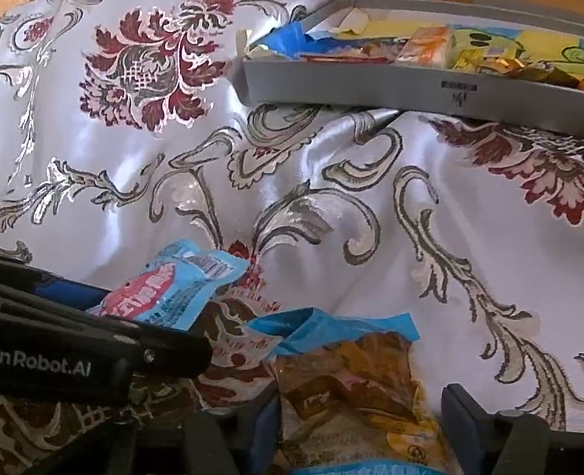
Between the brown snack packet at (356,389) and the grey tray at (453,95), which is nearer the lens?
the brown snack packet
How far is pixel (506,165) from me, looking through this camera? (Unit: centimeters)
23.9 centimeters
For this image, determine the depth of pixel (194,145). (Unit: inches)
13.8 inches
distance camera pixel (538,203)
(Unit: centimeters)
21.8 centimeters
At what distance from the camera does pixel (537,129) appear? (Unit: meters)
0.262 meters
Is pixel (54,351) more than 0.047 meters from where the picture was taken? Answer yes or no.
yes
